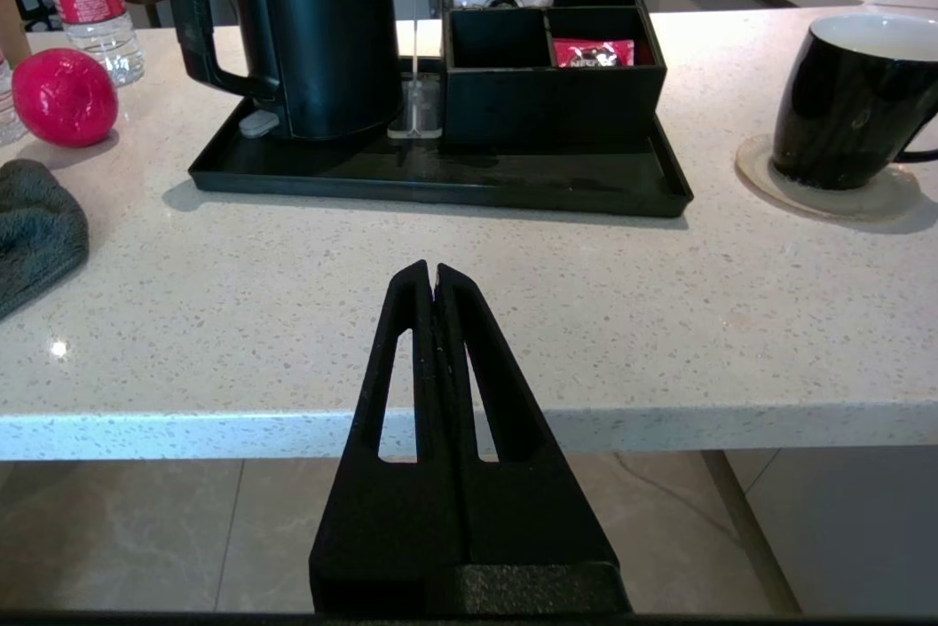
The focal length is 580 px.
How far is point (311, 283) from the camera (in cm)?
36.9
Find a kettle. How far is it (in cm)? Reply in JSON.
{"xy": [327, 58], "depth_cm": 44.2}
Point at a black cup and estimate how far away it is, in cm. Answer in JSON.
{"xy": [851, 103], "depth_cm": 37.4}
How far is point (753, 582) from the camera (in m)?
1.035
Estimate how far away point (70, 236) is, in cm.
37.7
